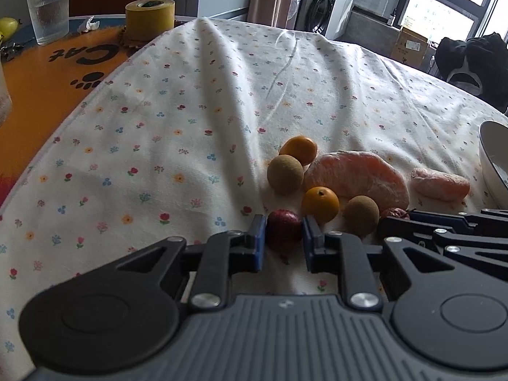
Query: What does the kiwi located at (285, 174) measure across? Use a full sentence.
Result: The real-world width of the kiwi located at (285, 174) is close to 2.7 centimetres.
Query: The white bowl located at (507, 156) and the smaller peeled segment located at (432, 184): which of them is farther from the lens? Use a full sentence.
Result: Of the white bowl located at (507, 156) and the smaller peeled segment located at (432, 184), the camera is farther from the white bowl.
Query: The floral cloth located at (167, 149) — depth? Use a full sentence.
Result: Seen from the camera, the floral cloth located at (167, 149) lies at a depth of 20.0 centimetres.
